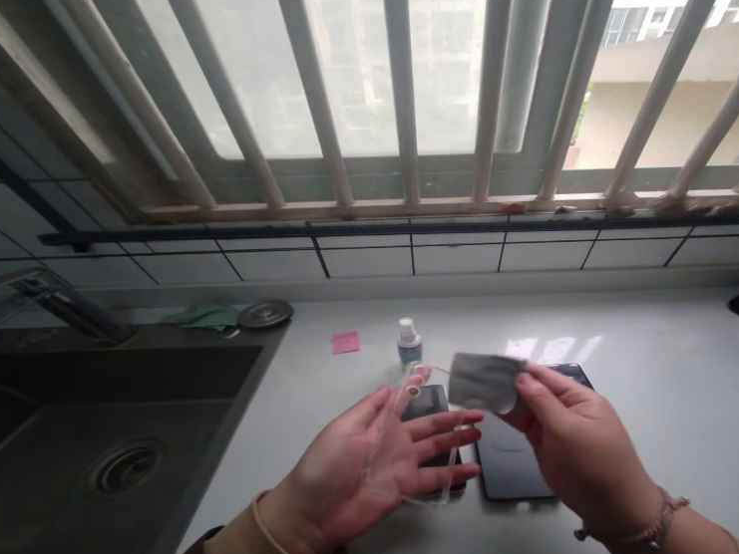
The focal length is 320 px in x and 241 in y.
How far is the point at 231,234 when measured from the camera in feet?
1.760

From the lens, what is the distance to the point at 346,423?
0.838 feet

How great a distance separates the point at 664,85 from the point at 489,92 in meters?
0.201

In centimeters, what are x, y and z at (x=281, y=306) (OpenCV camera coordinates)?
(-14.6, 7.1, 58.8)

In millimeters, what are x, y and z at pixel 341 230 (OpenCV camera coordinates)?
(-37, -93, 513)

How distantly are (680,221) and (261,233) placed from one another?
0.650m

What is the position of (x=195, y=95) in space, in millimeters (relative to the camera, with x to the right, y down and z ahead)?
(-2317, -3334, 5148)

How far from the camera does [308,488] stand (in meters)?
0.222

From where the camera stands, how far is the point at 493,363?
26.5cm

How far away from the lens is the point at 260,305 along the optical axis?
0.591 metres

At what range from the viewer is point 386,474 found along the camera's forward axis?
0.253 metres

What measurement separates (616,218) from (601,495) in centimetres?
46.6

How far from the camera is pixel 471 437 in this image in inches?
10.67

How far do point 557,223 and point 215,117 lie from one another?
740.4 cm

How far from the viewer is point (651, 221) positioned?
43.2cm

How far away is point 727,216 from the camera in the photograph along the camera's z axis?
15.98 inches

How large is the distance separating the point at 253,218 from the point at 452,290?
1.161 ft

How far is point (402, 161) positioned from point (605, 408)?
1.405 feet
